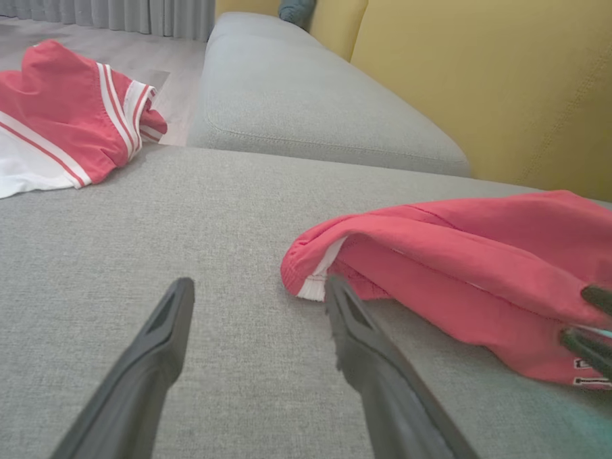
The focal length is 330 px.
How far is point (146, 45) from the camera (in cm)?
266.9
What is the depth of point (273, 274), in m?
0.231
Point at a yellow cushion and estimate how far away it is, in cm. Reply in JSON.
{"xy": [550, 80], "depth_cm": 54.4}
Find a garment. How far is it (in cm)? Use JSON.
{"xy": [487, 262], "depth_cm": 18.3}
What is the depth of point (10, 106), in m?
0.292
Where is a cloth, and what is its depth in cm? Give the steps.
Location: (55, 120)
Opposite edges: (20, 70), (51, 188)
Size in the image = sqrt((51 - 20)**2 + (188 - 70)**2) = 122 px
True size ~ 11.0 cm
Depth = focal length * true size / size in the image = 330 * 11.0 / 122 = 29.8 cm
